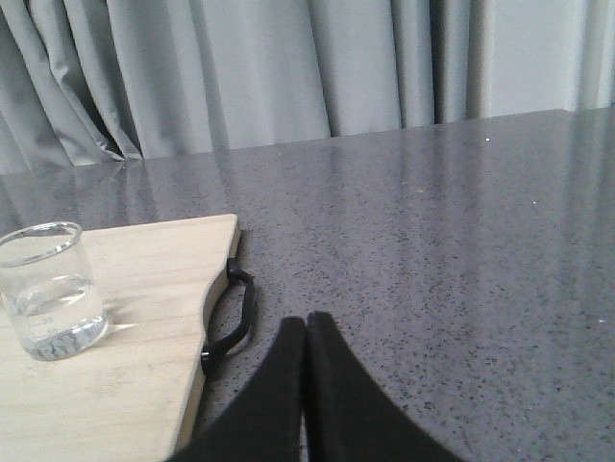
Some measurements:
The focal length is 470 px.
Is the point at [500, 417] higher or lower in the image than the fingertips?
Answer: Lower
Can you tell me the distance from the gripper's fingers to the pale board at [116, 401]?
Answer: Around 6 inches
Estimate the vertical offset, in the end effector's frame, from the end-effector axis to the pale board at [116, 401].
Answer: Down: 3 inches
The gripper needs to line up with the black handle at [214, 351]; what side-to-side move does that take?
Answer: Left: 2 inches
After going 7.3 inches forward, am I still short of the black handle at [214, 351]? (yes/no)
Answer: No
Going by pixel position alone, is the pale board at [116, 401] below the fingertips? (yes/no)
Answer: Yes
